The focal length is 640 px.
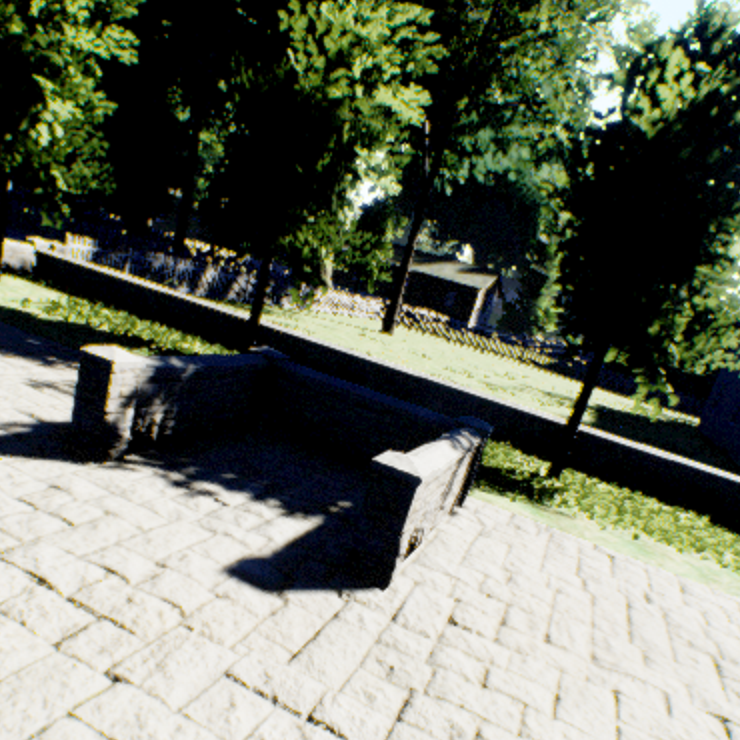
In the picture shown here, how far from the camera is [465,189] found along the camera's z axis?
76.7 m

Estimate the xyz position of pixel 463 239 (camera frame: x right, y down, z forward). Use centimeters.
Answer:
(1128, -1528, 8191)

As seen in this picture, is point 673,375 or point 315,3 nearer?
point 315,3

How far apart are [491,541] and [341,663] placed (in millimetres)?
3566

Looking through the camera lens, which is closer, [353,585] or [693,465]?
[353,585]

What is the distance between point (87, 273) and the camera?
16.9 metres

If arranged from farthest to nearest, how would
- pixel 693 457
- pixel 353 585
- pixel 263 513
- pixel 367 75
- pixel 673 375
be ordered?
1. pixel 673 375
2. pixel 693 457
3. pixel 367 75
4. pixel 263 513
5. pixel 353 585

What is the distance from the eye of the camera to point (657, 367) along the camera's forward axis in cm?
1058

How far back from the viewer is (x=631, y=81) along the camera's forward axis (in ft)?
29.4

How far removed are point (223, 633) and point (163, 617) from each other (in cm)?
41

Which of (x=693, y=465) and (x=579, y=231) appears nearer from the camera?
(x=579, y=231)

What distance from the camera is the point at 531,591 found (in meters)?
6.09

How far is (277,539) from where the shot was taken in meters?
5.65

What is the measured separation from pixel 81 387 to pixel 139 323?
8776 millimetres

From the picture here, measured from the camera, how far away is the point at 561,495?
10193 millimetres

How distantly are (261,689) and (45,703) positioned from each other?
1158mm

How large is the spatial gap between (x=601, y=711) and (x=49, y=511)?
177 inches

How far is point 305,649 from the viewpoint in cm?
406

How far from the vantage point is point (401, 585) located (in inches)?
213

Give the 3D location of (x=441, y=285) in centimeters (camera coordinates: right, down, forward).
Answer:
(695, -786, 6547)

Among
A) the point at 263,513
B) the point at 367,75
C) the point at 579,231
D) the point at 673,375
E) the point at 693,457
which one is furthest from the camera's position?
the point at 673,375

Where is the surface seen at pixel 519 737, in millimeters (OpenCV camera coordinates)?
(940, 2317, 3744)

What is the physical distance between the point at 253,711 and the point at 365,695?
0.76 meters
